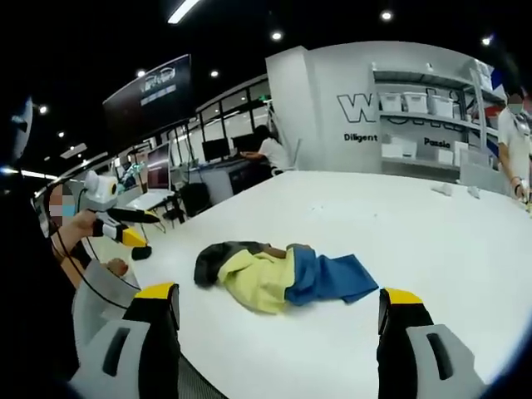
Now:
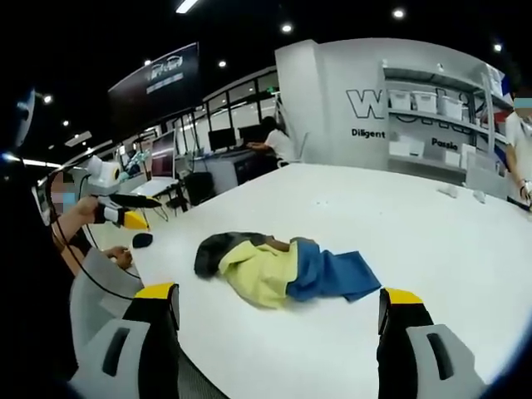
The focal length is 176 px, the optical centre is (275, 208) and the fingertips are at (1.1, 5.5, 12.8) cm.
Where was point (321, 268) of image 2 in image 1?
[318, 273]
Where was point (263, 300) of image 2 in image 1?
[262, 306]
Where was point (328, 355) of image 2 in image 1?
[328, 356]
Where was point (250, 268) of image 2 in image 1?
[248, 275]
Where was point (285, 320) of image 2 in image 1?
[284, 325]
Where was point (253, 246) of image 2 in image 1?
[250, 254]
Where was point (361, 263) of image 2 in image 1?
[357, 266]
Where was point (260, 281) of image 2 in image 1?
[259, 287]
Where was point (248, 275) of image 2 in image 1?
[247, 282]
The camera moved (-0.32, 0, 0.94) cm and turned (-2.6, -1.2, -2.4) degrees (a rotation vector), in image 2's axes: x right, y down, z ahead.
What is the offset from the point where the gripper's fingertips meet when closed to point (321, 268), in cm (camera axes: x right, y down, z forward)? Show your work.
Match in image 1: (318, 273)
Lens distortion: small
Corrected for the turn = (318, 273) rotated by (2.6, 1.2, 2.4) degrees = (319, 266)
Parallax in x = 319 - 321 = -2 px, too small to triangulate
Estimated depth: about 30.2 cm
Right of the camera: about 8.4 cm
Down from the camera: about 11.0 cm
From the fingertips = (right, down, depth) - fingertips = (8.4, 11.0, 30.2) - (1.1, 5.5, 12.8) = (7.3, 5.5, 17.4) cm
Between the fingers? no
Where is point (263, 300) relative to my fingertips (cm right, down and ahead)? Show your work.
Match in image 1: (262, 306)
Lens distortion: too large to triangulate
Estimated depth: about 26.9 cm
Right of the camera: about -2.2 cm
Down from the camera: about 15.6 cm
From the fingertips = (right, down, depth) - fingertips = (-2.2, 15.6, 26.9) - (1.1, 5.5, 12.8) = (-3.3, 10.1, 14.1) cm
Between the fingers? no
